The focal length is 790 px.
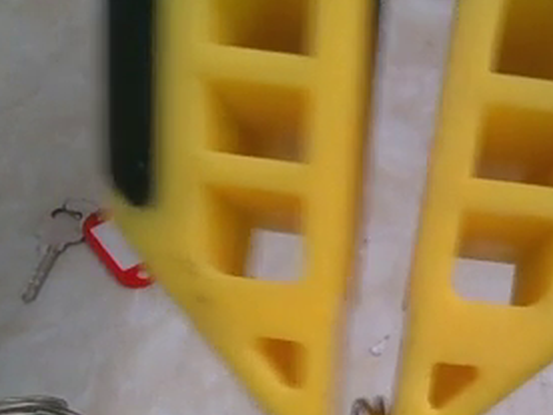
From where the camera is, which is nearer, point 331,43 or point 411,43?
point 331,43

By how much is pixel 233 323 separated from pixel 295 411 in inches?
0.48

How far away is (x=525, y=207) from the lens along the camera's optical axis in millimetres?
80

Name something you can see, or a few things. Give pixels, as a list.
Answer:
- red-tagged key (115, 251)

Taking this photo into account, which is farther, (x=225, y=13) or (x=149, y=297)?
(x=149, y=297)

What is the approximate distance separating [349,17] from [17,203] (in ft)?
1.145

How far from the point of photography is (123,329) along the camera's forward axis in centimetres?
35.7

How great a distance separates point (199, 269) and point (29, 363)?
0.940 feet

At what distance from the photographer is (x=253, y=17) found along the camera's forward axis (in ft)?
0.298

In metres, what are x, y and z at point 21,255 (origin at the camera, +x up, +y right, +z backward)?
(-0.023, -0.116, -0.385)

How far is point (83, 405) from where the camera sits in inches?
13.27

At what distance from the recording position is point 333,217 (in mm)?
83

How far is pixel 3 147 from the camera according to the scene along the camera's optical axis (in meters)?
0.426

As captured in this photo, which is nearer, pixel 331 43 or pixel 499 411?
pixel 331 43

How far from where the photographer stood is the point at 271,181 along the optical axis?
8.4 cm

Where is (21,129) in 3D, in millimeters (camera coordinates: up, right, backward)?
(40, -130, -433)

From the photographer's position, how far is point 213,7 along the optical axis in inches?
3.32

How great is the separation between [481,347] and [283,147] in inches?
1.36
